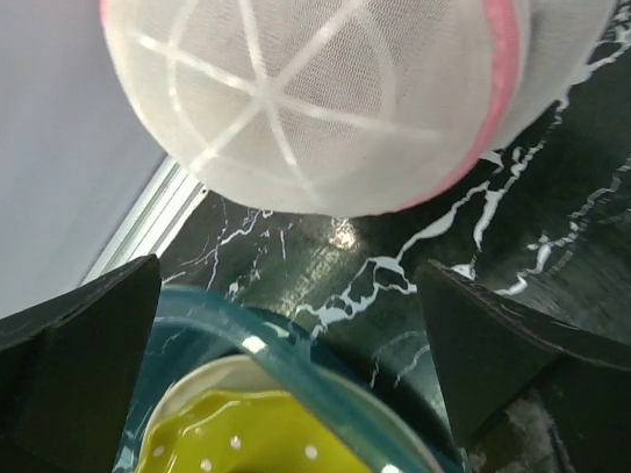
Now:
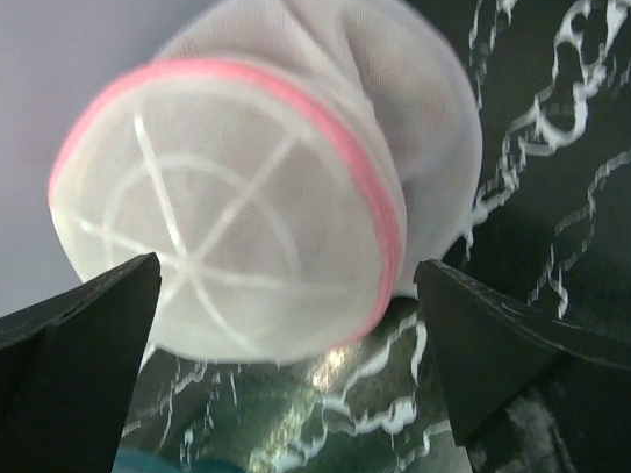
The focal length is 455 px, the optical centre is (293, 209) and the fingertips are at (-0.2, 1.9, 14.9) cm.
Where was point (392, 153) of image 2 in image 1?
out of view
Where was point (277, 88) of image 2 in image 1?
out of view
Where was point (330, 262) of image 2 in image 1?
[429, 100]
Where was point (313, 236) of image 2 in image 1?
[418, 66]
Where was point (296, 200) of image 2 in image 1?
[408, 19]
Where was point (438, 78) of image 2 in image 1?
out of view
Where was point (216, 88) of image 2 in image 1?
out of view
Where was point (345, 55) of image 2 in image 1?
out of view
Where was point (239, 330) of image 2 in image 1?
[308, 173]
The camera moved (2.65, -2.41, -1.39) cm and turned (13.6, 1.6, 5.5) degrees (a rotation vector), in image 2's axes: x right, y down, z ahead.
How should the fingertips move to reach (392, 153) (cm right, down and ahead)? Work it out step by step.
Match in image 1: out of view, so can't triangulate
Estimated depth: about 16.9 cm
Right of the camera = (x - centre x) * depth / focal length = (392 - 293) * 16.9 / 455 = 3.7 cm
Down from the camera = (y - centre y) * depth / focal length = (153 - 209) * 16.9 / 455 = -2.1 cm
From the fingertips = (right, down, depth) - fingertips = (3.7, -2.1, 16.9) - (-0.2, 1.9, 14.9) = (3.9, -4.0, 2.0) cm
Between the fingers? no
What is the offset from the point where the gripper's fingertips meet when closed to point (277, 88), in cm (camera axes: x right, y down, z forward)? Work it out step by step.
Match in image 1: out of view, so can't triangulate
Estimated depth: about 16.0 cm
Right of the camera = (x - centre x) * depth / focal length = (277 - 293) * 16.0 / 455 = -0.6 cm
Down from the camera = (y - centre y) * depth / focal length = (88 - 209) * 16.0 / 455 = -4.3 cm
From the fingertips = (right, down, depth) - fingertips = (-0.6, -4.3, 16.0) - (-0.2, 1.9, 14.9) = (-0.4, -6.2, 1.1) cm
Between the fingers? no
